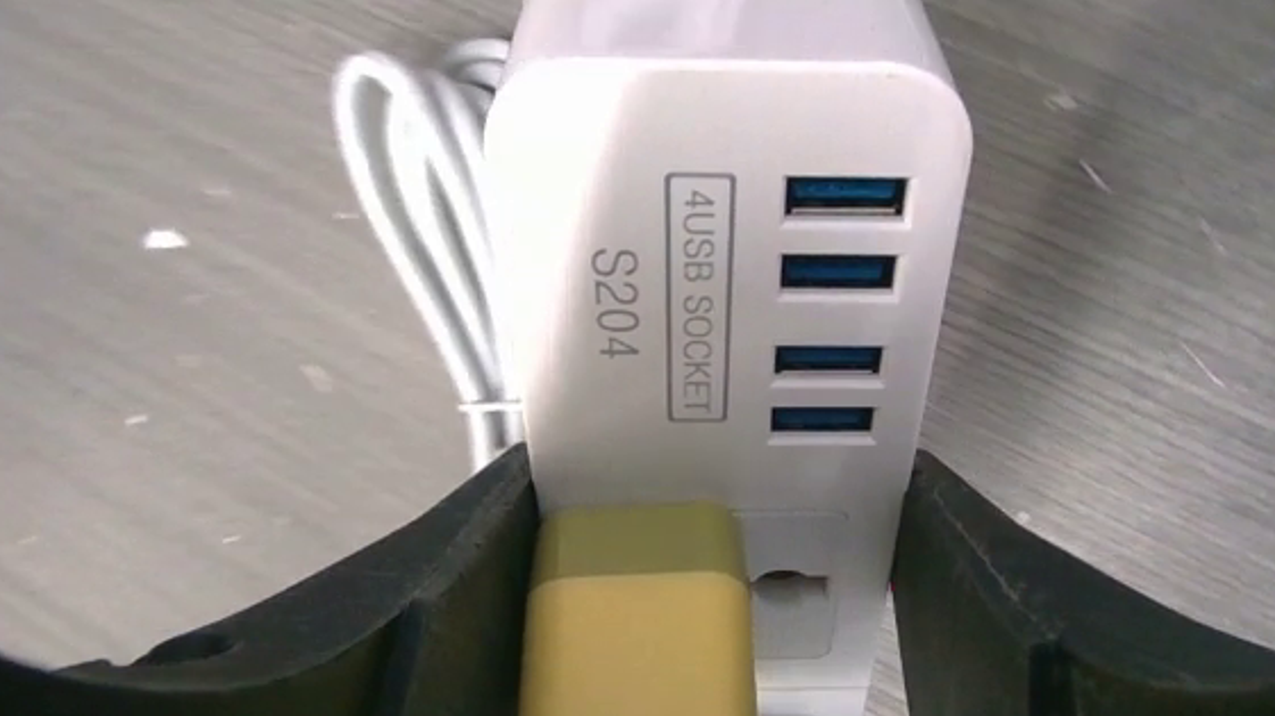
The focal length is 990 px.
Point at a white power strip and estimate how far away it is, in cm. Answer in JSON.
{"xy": [726, 142], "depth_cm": 9.7}
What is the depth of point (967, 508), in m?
0.114
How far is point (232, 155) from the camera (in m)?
0.277
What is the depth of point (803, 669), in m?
0.145
